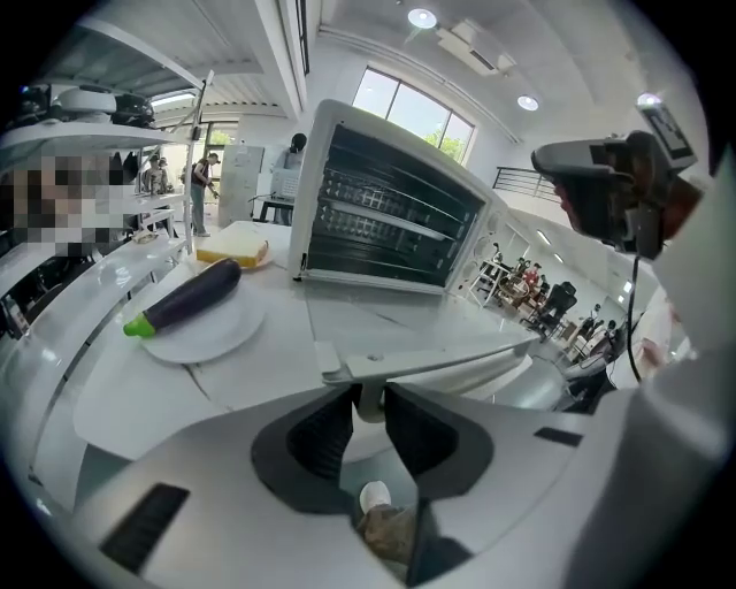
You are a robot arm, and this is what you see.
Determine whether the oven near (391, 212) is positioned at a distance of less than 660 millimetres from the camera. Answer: yes
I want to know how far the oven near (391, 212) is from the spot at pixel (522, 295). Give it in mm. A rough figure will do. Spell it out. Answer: five thousand two hundred fifty-nine millimetres
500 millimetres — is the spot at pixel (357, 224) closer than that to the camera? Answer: yes
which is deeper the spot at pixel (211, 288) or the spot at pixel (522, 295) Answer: the spot at pixel (522, 295)
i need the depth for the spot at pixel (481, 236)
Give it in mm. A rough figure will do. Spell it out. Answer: three hundred twenty-four millimetres
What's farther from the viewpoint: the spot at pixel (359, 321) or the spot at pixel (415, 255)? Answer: the spot at pixel (415, 255)
